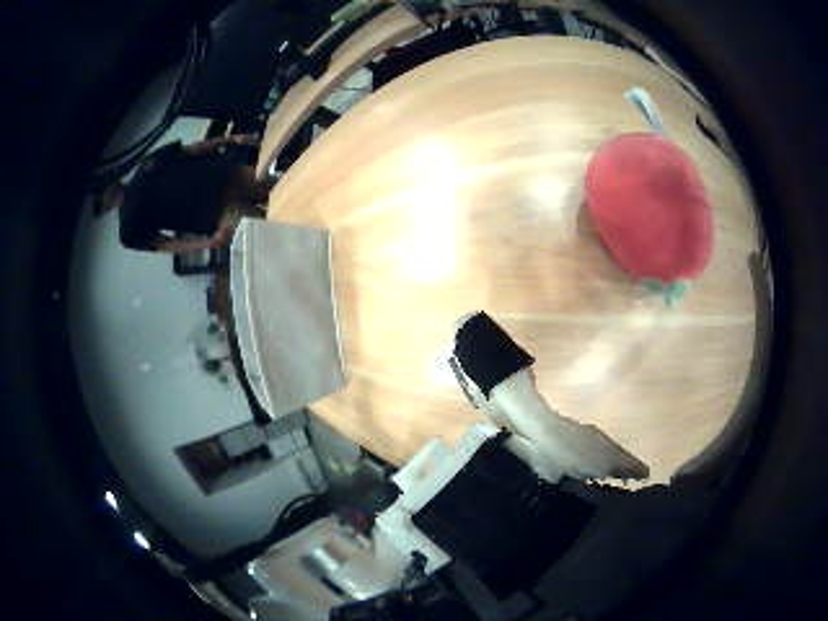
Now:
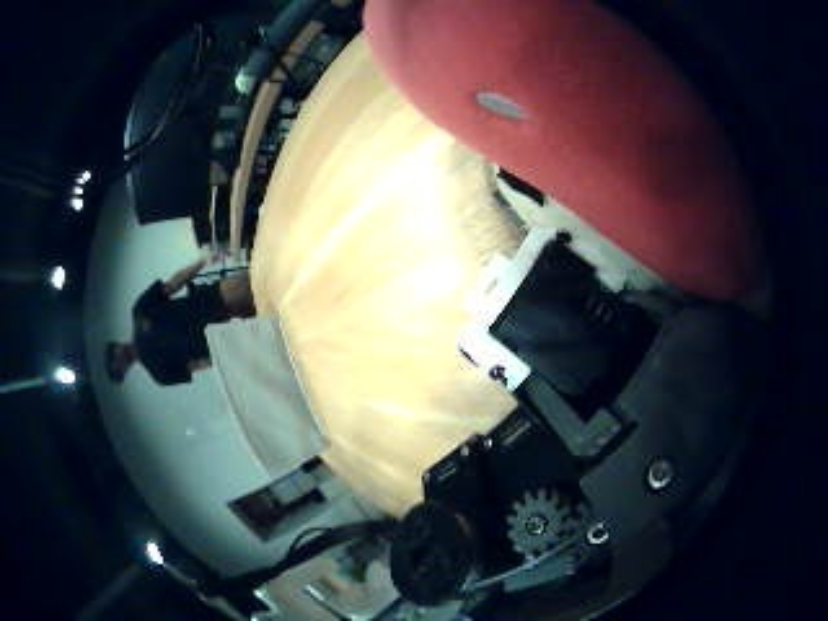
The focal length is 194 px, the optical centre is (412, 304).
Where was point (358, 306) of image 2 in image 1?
[509, 225]
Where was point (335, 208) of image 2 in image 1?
[501, 149]
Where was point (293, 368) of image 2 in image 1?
[331, 293]
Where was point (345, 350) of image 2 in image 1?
[466, 263]
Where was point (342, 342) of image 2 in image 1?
[466, 255]
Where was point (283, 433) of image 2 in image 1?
[303, 364]
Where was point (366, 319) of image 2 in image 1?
[515, 236]
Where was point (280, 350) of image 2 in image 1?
[323, 269]
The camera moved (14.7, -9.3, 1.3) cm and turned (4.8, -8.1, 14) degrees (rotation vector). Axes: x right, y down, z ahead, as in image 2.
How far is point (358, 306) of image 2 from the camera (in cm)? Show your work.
In image 1: (509, 225)
Lens distortion: too large to triangulate
Estimated depth ≈ 15.8 cm
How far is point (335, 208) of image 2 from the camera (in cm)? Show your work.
In image 1: (501, 149)
Lens distortion: too large to triangulate
Estimated depth ≈ 15.4 cm
